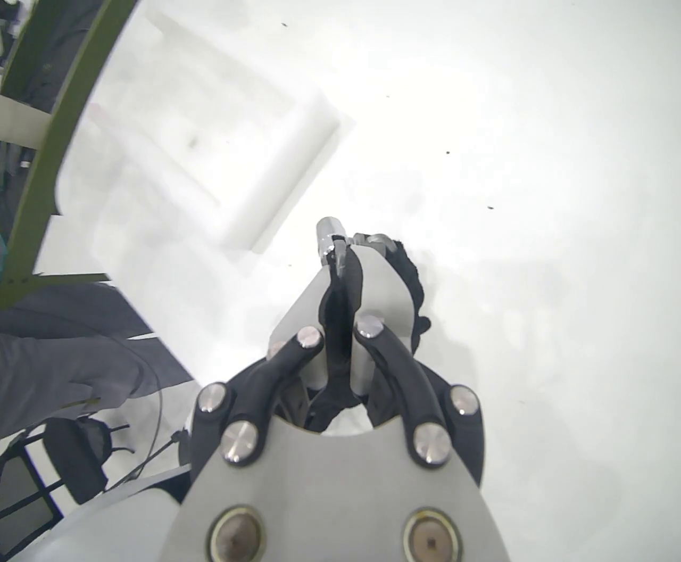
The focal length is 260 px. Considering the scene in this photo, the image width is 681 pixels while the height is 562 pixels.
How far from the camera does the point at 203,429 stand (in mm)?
64

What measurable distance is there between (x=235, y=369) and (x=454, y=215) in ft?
0.896

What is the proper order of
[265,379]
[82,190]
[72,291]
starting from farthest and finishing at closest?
[72,291] > [82,190] > [265,379]

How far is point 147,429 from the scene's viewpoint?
1.503m

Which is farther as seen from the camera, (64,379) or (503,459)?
(64,379)

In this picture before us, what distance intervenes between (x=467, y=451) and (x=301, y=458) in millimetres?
40

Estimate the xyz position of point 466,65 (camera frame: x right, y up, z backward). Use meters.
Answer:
(0.104, 0.169, -0.200)

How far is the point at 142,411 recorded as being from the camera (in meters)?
1.511

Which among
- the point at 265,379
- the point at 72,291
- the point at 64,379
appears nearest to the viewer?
the point at 265,379

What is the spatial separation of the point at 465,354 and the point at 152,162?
34.8 centimetres

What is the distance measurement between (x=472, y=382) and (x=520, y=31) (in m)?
0.288

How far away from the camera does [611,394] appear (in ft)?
0.586

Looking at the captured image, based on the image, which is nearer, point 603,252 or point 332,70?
point 603,252

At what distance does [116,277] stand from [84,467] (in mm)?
1462

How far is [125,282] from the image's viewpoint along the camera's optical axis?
331 millimetres

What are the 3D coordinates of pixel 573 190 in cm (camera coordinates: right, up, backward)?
(17.6, 6.1, -18.2)

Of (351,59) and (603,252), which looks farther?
(351,59)

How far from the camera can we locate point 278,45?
248 millimetres

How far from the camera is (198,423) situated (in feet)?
0.213

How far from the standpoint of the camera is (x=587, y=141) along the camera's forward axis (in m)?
0.177

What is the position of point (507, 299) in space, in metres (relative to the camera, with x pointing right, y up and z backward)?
(0.133, -0.022, -0.199)

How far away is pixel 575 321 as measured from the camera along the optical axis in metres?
0.185

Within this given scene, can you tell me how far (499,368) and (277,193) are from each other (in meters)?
0.242
